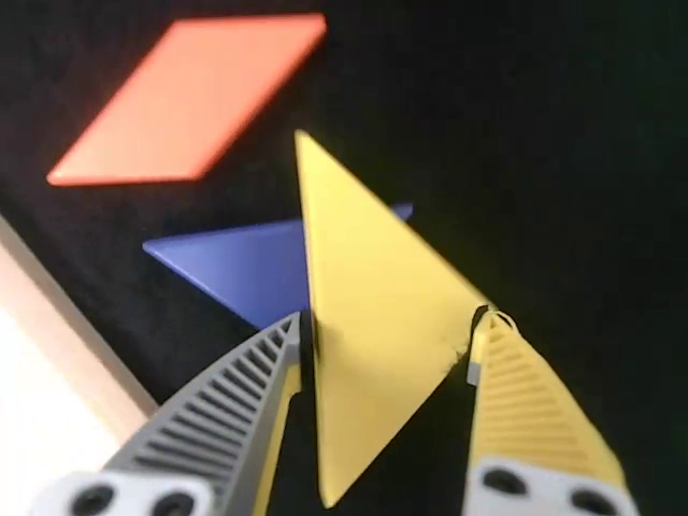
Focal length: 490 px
viewer distance to the blue triangle seen at (x=242, y=269): 13.0 cm.
the orange parallelogram seen at (x=188, y=98)/the spot at (x=296, y=440) farther from lens: The spot at (x=296, y=440).
dist the blue triangle seen at (x=242, y=269) to the spot at (x=296, y=440): 5.5 cm.
